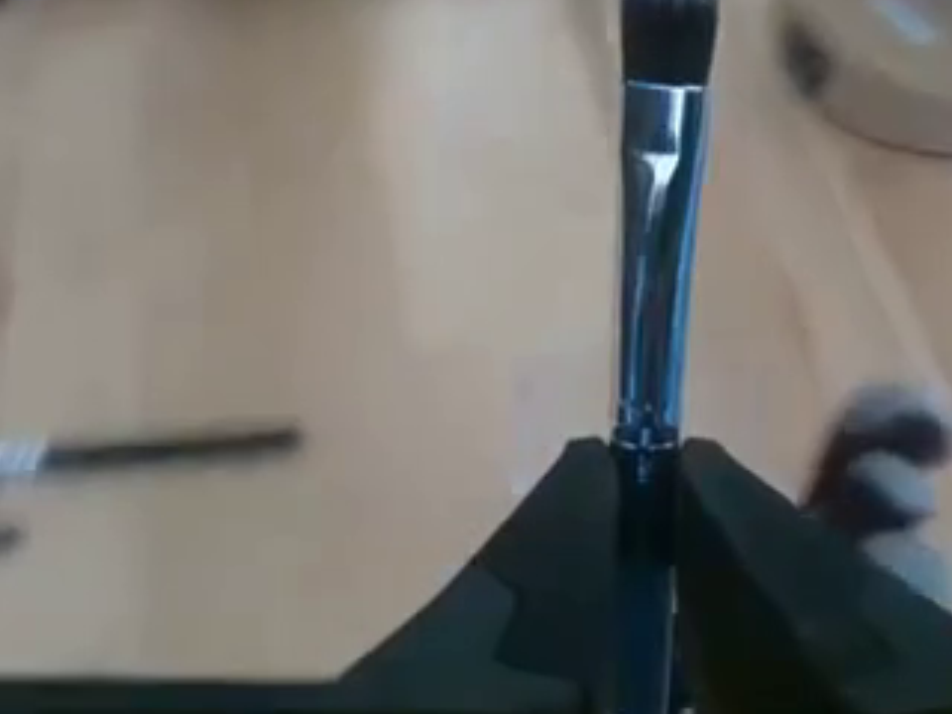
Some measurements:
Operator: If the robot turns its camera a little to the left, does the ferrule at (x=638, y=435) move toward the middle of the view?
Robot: No
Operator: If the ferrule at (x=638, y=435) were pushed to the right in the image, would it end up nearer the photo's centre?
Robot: No
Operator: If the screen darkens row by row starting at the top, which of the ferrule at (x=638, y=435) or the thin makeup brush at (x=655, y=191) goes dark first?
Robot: The thin makeup brush
